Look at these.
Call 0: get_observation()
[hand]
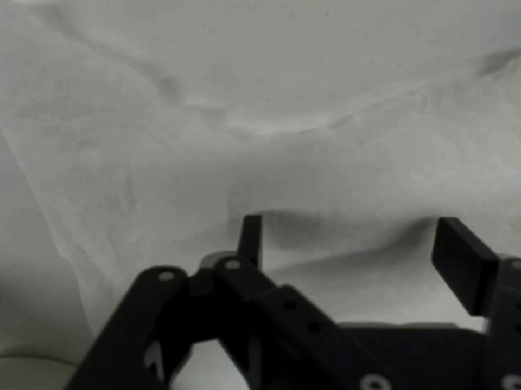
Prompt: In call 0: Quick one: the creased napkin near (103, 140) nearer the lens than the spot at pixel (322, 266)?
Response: yes

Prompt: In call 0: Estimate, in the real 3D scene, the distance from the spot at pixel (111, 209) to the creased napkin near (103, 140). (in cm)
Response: 3.3 cm

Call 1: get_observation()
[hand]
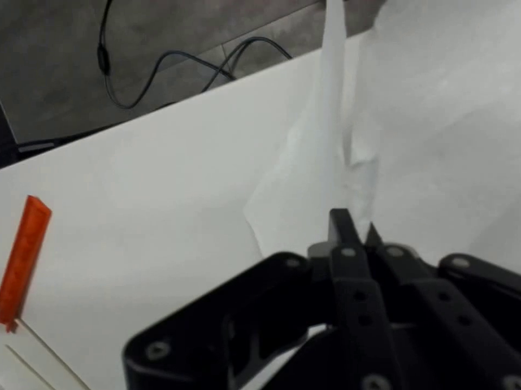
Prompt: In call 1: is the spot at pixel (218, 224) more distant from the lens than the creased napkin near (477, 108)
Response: yes

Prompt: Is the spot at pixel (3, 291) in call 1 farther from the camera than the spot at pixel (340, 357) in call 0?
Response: yes

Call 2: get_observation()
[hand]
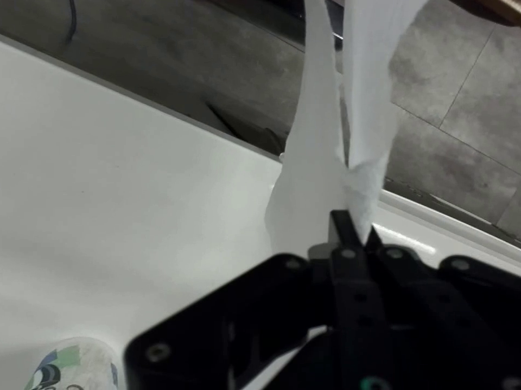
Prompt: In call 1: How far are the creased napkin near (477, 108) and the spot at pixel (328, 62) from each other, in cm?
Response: 8.3 cm

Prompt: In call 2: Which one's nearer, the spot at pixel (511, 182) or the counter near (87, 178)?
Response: the counter near (87, 178)

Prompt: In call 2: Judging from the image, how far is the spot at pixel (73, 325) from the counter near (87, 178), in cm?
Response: 12.7 cm

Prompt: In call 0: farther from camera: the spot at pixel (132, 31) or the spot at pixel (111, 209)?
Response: the spot at pixel (111, 209)

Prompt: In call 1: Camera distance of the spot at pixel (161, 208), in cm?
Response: 32.7 cm

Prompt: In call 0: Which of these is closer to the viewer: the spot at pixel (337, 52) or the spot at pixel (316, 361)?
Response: the spot at pixel (316, 361)

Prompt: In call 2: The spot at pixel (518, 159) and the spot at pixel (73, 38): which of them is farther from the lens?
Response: the spot at pixel (518, 159)

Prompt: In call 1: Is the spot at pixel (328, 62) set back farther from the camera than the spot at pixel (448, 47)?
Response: yes

